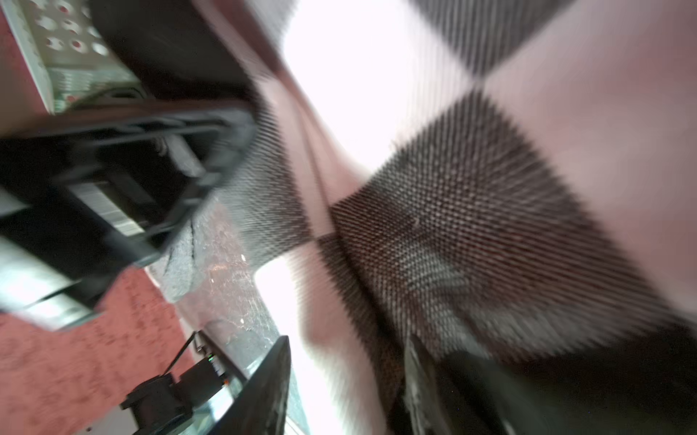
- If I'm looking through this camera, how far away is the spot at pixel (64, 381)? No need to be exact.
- Maybe 54 centimeters.
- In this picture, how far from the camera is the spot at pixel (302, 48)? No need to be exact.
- 10 centimeters or so.
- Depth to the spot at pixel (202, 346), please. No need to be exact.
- 52 centimeters from the camera.
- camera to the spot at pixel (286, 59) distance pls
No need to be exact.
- 11 centimeters from the camera.
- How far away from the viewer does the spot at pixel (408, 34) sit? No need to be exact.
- It's about 7 centimeters away.
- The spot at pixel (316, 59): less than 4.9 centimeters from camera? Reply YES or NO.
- NO
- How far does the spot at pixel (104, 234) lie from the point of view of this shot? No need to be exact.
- Estimated at 11 centimeters.
